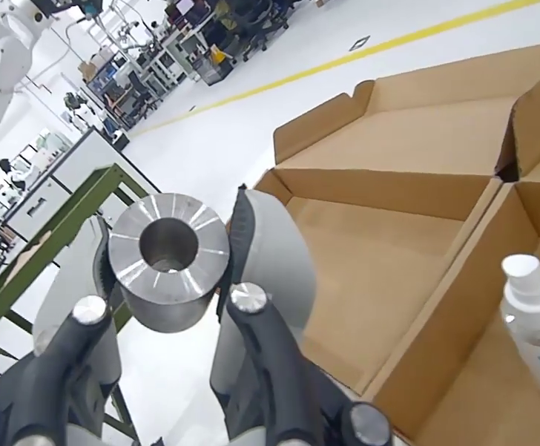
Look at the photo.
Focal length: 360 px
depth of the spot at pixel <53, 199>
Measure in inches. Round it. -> 74 inches
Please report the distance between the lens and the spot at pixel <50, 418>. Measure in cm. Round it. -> 6 centimetres
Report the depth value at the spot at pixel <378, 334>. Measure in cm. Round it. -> 37 centimetres
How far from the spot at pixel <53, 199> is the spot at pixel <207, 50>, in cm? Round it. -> 356 centimetres
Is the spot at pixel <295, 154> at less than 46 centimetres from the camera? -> no
